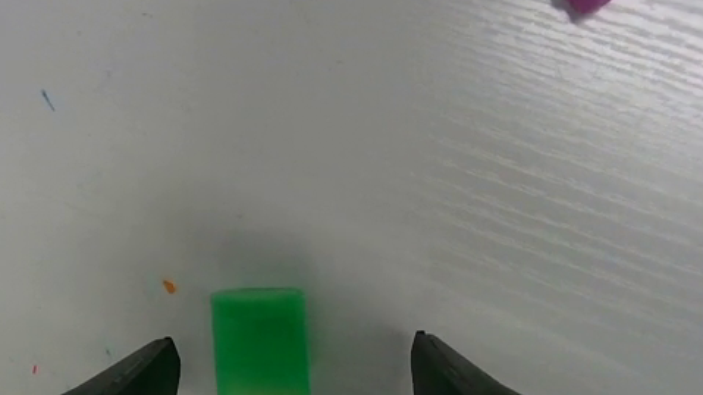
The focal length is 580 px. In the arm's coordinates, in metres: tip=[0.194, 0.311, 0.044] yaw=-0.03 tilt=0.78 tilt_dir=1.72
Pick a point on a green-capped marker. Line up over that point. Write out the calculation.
Green-capped marker: pixel (260, 336)
Spot straight below the gripper: (300, 343)
Gap right in the image ≈ -0.011 m
Gap up in the image ≈ 0.002 m
Image right, in the arm's axes = (cos(yaw), sin(yaw)) = (cos(-0.03), sin(-0.03)) = (1.000, -0.030)
Image up, in the arm's axes = (-sin(yaw), cos(yaw)) = (0.030, 1.000)
Move = gap right × image right + gap up × image up = -0.011 × (1.000, -0.030) + 0.002 × (0.030, 1.000) = (-0.011, 0.002) m
New position = tip + move = (0.194, 0.311) + (-0.011, 0.002) = (0.183, 0.313) m
Length of the move = √((-0.011)² + 0.002²) = 0.011 m
Lined up before the move (within 0.02 m)? 0.011 < 0.02, so yes
